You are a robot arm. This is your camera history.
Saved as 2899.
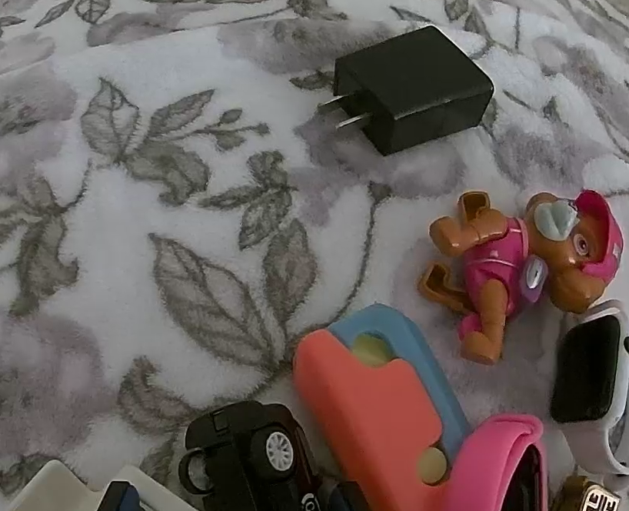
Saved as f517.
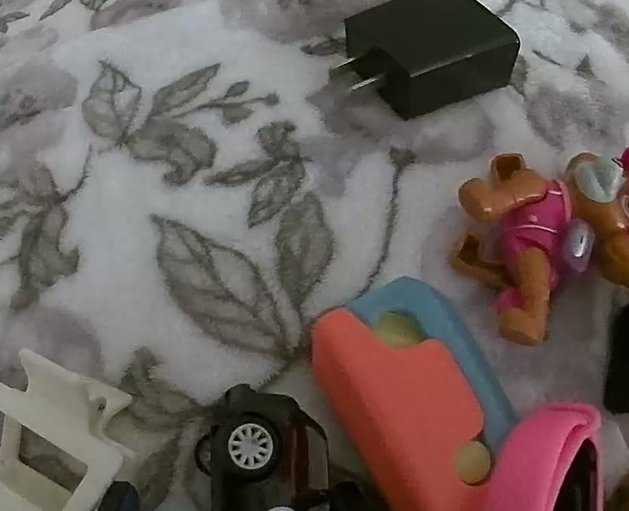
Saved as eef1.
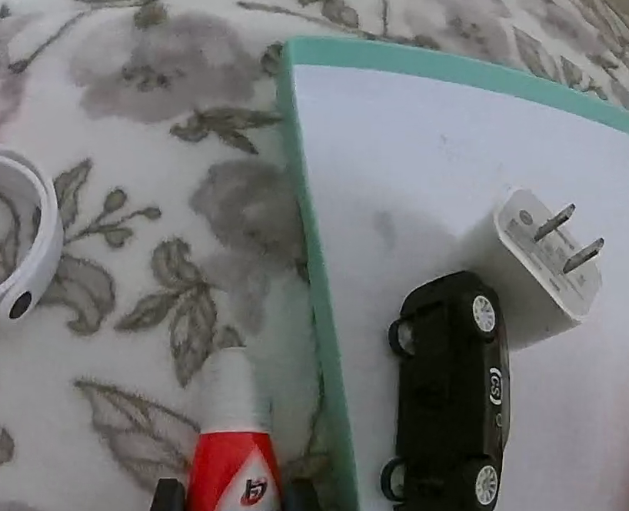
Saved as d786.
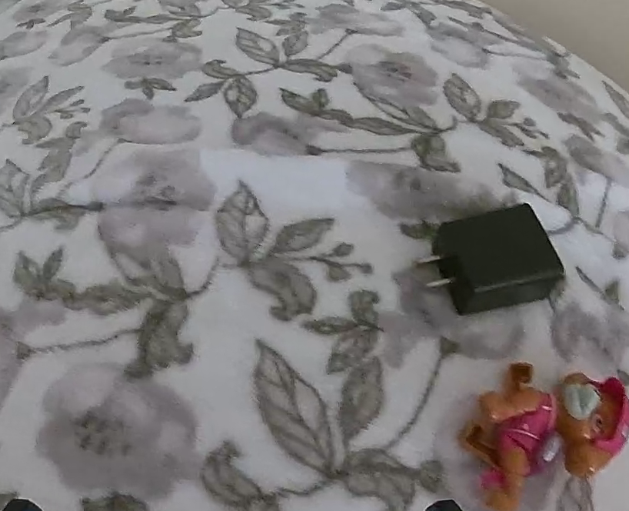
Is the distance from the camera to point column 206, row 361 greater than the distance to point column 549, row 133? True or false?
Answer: false
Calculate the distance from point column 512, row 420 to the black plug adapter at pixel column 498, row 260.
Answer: around 2.7 inches
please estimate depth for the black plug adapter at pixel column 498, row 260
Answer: around 8.0 inches
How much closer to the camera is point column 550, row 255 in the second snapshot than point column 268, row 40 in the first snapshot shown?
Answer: 2.9 inches
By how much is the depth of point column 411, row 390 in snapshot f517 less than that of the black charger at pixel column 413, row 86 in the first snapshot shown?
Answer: 2.5 inches
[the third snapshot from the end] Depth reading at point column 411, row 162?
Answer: around 6.2 inches
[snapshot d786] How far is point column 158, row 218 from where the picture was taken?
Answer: around 9.1 inches
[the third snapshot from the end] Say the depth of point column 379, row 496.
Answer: around 4.5 inches
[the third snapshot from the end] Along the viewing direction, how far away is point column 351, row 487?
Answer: around 4.0 inches
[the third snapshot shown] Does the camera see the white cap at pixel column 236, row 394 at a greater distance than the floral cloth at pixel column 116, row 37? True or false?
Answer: false
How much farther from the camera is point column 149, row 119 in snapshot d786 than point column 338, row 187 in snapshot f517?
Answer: 4.8 inches
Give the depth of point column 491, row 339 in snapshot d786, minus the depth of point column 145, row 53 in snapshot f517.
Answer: 1.2 inches
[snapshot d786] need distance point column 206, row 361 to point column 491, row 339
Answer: around 5.2 inches
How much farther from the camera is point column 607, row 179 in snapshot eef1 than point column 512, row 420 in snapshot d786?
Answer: 1.7 inches
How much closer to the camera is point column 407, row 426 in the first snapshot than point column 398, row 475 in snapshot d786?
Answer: 2.0 inches
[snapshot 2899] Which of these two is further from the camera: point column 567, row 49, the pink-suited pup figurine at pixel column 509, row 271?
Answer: point column 567, row 49
